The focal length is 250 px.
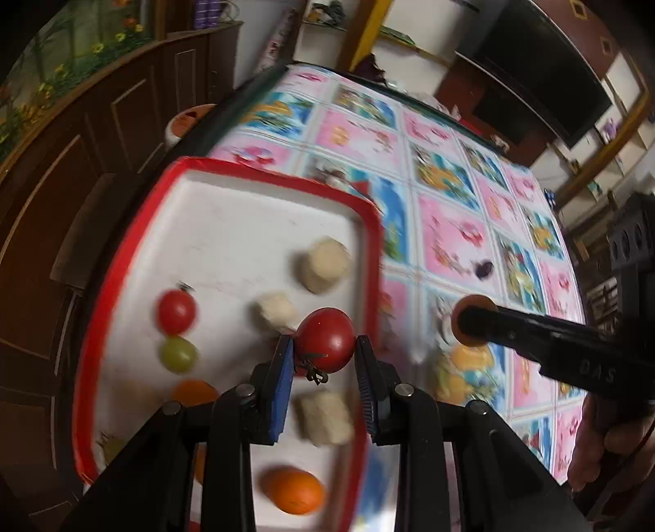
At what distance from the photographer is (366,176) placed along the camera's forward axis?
0.948 feet

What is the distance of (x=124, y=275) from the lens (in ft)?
0.487

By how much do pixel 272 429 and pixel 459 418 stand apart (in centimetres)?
6.0

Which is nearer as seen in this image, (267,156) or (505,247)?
(267,156)

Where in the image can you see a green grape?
[178,354]

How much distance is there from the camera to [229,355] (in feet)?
0.536

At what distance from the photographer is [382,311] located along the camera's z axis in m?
0.215

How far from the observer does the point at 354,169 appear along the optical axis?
0.949 feet

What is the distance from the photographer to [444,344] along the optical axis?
217 mm

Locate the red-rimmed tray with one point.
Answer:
(229, 168)

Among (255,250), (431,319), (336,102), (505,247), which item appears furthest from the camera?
(336,102)

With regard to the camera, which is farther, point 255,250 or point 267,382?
point 255,250

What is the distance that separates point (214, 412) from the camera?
0.064 metres

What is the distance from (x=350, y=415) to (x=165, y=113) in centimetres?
140.4

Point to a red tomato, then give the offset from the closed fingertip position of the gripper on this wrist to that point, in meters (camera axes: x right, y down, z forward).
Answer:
(326, 340), offset (0.001, -0.007, -0.024)

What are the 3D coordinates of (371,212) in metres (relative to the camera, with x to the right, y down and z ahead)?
(0.044, -0.060, 0.227)

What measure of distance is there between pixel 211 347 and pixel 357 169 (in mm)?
255

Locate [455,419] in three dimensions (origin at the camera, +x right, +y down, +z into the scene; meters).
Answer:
(0.043, 0.046, 0.065)

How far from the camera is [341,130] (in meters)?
0.324
